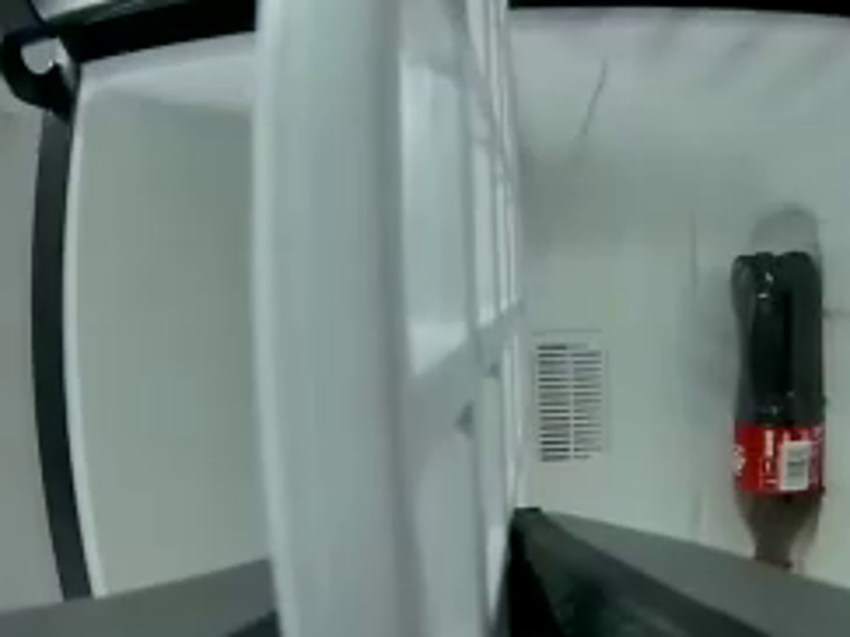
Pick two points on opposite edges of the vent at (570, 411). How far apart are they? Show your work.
Actual size: about 9.0 cm
Opposite edges: (570, 337), (570, 460)
Apparent size = 460 - 337 = 123 px
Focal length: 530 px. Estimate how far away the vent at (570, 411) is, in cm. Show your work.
Distance = focal length * actual size / apparent size = 530 * 9.0 / 123 = 38.8 cm
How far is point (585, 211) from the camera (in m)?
0.368
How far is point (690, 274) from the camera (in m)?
0.364
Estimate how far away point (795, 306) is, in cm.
31.9
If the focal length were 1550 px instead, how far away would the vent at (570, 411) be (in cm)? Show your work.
Distance = focal length * actual size / apparent size = 1550 * 9.0 / 123 = 113.4 cm
